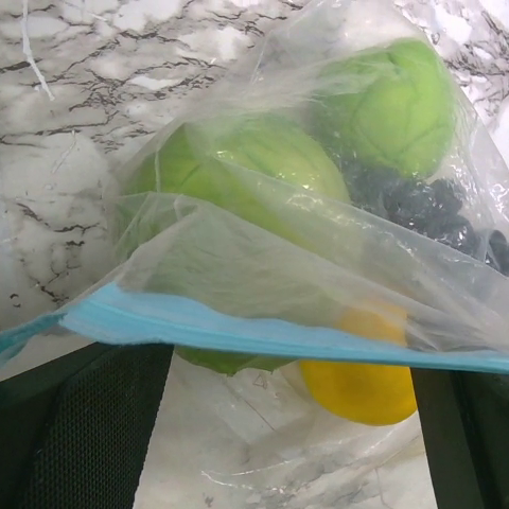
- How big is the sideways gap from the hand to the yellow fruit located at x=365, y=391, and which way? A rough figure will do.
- About 3 cm to the right.
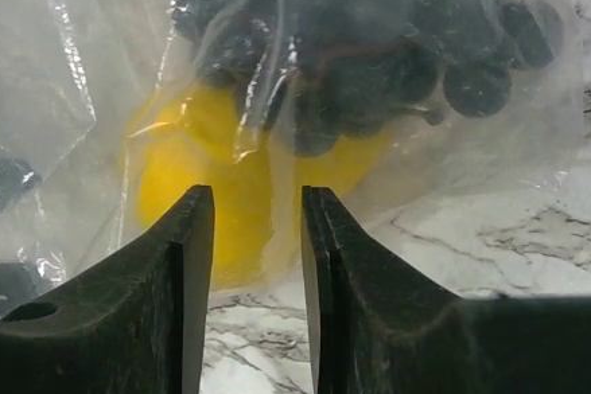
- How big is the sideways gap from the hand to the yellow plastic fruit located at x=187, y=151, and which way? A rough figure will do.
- About 2 cm to the left.
